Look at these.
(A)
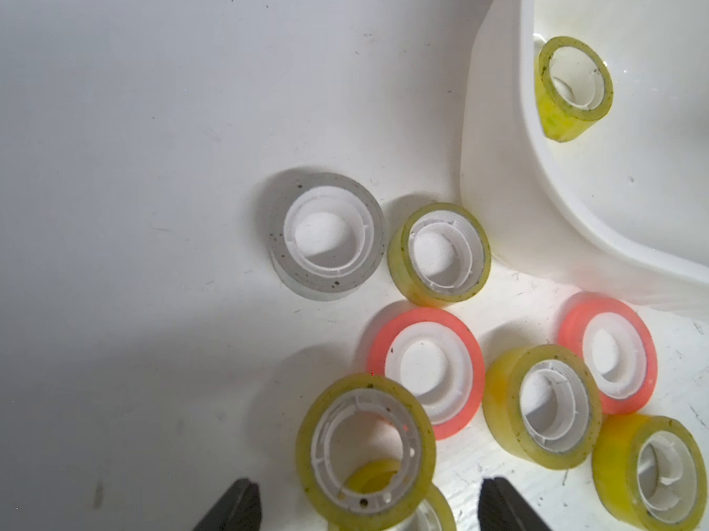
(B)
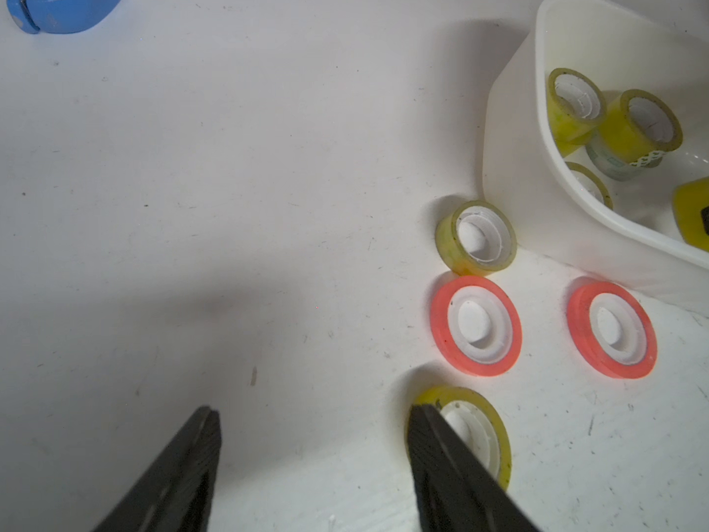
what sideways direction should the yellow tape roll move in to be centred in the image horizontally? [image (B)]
left
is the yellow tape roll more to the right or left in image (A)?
right
